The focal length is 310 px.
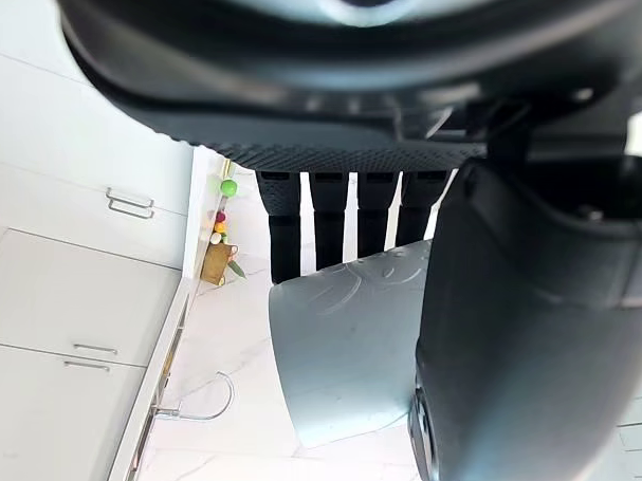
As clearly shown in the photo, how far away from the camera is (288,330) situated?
100mm

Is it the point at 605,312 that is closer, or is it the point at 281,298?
the point at 605,312

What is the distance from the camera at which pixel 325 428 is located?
0.094 meters

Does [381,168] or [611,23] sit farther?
[381,168]

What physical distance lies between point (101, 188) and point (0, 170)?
0.963 ft

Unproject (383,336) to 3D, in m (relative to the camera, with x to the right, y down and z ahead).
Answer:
(0.018, 0.028, 0.090)

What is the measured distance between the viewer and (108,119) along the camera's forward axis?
0.865 meters

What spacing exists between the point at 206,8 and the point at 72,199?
52.78 inches

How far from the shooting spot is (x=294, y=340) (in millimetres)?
97

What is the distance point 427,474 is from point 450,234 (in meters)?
0.059

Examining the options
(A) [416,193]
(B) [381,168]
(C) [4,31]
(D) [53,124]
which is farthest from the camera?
(D) [53,124]

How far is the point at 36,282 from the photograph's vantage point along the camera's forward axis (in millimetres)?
1159

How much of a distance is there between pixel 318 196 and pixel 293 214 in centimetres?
1.3

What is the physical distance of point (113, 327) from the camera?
3.872ft

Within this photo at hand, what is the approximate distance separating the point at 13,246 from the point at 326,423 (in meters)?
1.557

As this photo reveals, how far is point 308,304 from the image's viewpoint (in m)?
0.104

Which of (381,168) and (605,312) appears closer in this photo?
(605,312)

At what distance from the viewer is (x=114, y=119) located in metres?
0.864

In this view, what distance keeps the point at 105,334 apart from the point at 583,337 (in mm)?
1416

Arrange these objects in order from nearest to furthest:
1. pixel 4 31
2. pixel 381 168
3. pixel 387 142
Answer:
pixel 387 142 < pixel 381 168 < pixel 4 31

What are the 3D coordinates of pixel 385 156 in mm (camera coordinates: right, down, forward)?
(17, -22, 83)

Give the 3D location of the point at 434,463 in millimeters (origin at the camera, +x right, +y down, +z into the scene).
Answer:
(25, 50, 67)

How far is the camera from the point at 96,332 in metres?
1.152
